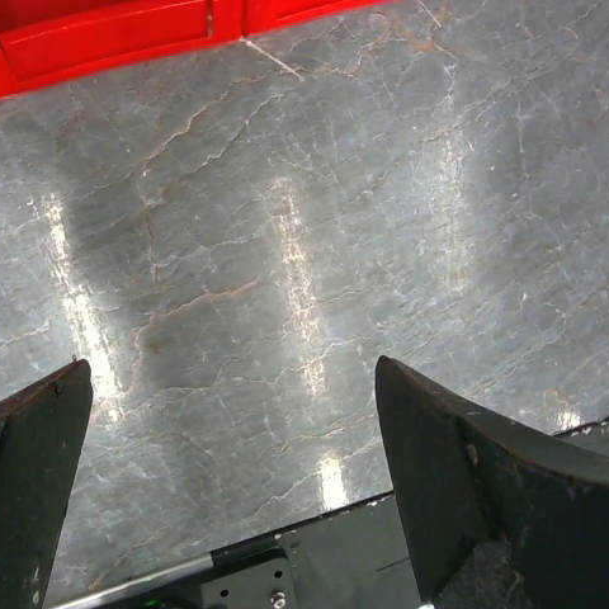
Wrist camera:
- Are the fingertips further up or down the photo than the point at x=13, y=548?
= up
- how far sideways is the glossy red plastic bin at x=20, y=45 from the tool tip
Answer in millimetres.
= left 86
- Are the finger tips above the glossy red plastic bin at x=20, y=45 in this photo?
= no
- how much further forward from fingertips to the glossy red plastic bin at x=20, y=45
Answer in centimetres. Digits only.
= 13
